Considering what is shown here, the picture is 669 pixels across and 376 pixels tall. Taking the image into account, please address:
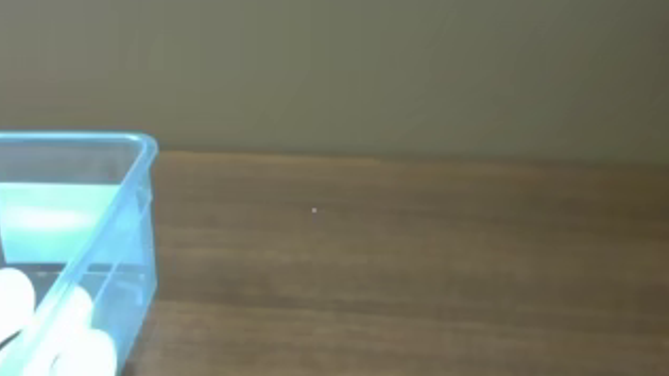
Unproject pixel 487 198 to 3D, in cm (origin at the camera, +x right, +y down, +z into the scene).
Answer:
(12.6, 0.9, 55.7)

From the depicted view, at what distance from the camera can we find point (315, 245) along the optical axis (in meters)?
0.494

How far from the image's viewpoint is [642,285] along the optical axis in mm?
447

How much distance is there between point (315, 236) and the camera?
50.6cm

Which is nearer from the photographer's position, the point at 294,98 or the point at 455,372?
the point at 455,372

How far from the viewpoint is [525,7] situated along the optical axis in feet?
1.840

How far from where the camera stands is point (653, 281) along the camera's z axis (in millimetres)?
450

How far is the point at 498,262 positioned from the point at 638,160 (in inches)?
9.09

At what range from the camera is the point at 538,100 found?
0.598 metres

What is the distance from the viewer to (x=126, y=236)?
0.373m

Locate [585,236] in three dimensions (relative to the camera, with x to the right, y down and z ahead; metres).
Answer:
(0.188, 0.036, 0.505)

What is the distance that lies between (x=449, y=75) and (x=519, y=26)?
0.235 feet

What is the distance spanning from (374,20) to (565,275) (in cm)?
26.4

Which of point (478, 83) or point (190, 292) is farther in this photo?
point (478, 83)

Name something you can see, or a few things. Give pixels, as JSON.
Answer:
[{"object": "clear rectangular plastic container", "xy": [126, 285]}]

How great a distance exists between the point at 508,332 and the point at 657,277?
12.8 cm

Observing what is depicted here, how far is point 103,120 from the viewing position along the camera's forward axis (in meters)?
0.647

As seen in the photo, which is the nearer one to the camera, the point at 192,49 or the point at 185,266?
the point at 185,266
